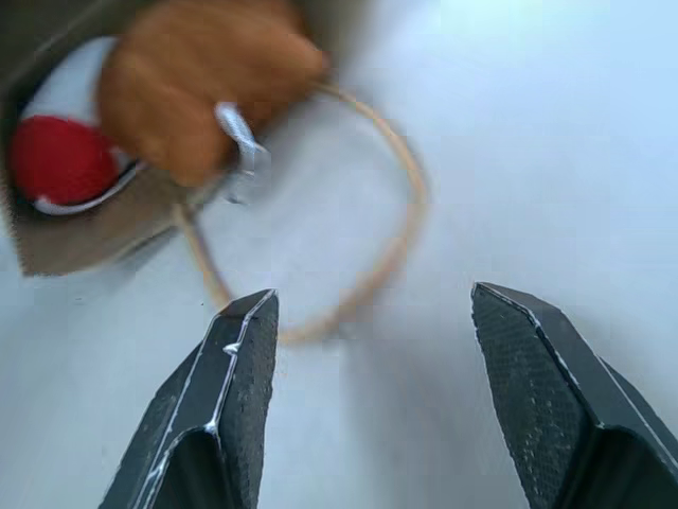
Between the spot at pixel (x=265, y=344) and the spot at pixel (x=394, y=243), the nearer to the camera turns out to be the spot at pixel (x=265, y=344).
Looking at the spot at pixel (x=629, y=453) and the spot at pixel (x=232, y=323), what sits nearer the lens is the spot at pixel (x=629, y=453).
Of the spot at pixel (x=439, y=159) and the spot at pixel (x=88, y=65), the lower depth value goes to the spot at pixel (x=439, y=159).
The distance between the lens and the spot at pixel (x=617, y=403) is 59 mm.
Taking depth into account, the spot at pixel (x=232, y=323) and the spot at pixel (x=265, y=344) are 22 mm apart.
